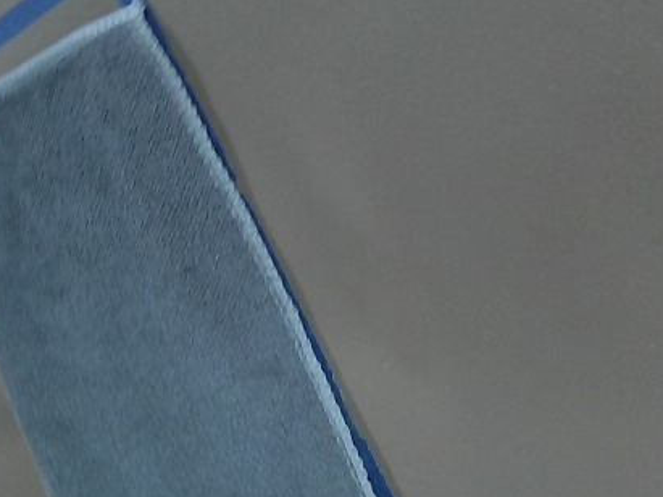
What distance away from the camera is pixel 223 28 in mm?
263

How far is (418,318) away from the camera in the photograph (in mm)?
262

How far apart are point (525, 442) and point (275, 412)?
9.0 cm

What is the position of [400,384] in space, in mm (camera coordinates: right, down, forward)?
(24, 48, 269)

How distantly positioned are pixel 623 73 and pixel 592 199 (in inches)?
1.57

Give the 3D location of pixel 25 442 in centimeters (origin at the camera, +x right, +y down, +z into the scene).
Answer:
(-13.4, 8.5, 32.5)

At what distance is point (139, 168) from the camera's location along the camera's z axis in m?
0.280

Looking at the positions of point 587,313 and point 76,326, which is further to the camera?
point 76,326

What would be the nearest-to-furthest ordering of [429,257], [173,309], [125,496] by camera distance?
[429,257]
[173,309]
[125,496]

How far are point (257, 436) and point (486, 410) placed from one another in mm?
86

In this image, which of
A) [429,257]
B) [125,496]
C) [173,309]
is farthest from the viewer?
[125,496]

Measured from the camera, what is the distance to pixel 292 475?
286 millimetres

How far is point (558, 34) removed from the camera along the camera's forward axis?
0.768 ft

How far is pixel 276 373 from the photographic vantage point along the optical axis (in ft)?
0.918

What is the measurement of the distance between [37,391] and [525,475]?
0.648ft

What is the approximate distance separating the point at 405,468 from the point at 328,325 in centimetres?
5.9

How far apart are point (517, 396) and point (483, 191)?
0.231 ft

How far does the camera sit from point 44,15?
0.927 ft

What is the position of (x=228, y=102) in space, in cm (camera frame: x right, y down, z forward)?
(-3.8, -5.3, 26.7)

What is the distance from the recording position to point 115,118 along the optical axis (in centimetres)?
27.9

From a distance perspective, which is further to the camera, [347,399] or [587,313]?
[347,399]

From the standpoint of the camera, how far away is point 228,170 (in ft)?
0.893

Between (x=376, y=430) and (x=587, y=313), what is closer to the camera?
(x=587, y=313)
